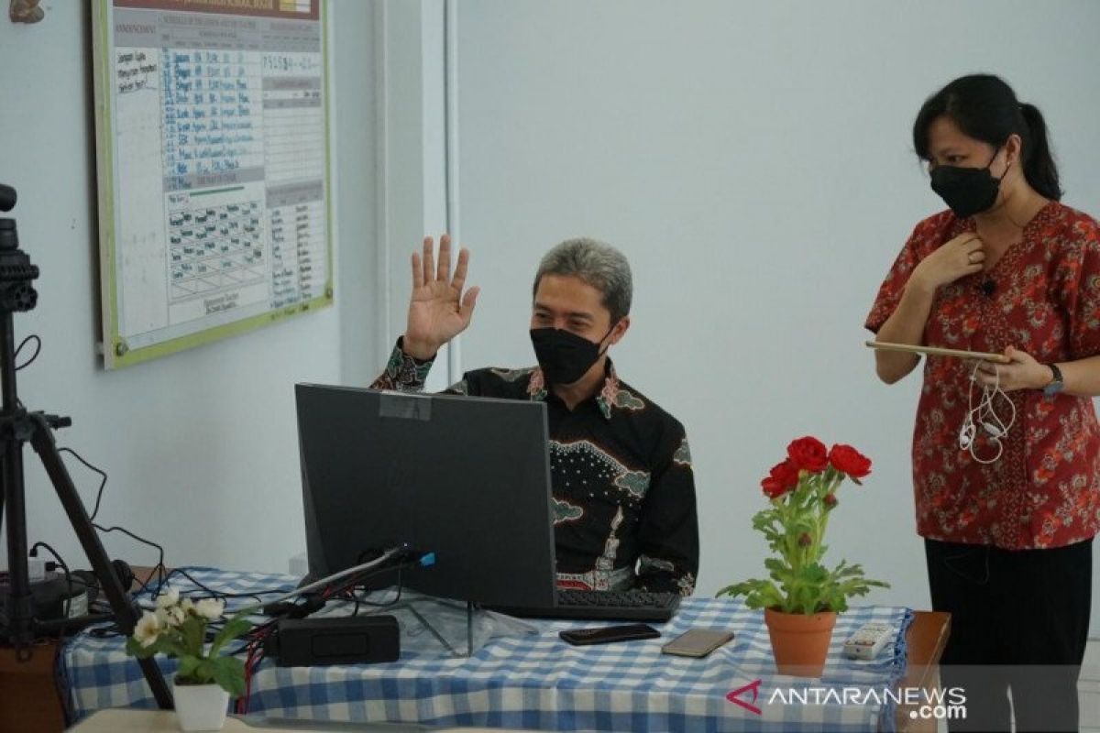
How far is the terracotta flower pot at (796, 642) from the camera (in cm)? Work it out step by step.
Edges: (763, 616), (837, 616)
True size parallel to the image plane ~ 10.2 cm
Apparent size = 837 - 763 = 74 px
Focal length ~ 2900 px
Distance from the camera = focal length * true size / apparent size = 2900 * 10.2 / 74 = 399.7 cm
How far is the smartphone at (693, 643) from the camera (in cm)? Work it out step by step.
Edges: (666, 643), (728, 643)
True size parallel to the image plane ~ 9.1 cm
Apparent size = 728 - 666 = 62 px
Distance from the camera = focal length * true size / apparent size = 2900 * 9.1 / 62 = 425.6 cm
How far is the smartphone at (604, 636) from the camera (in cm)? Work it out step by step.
Edges: (561, 639), (657, 629)
True size parallel to the image plane ~ 14.5 cm
Apparent size = sqrt((657 - 561)**2 + (639 - 629)**2) = 97 px
Distance from the camera = focal length * true size / apparent size = 2900 * 14.5 / 97 = 433.5 cm
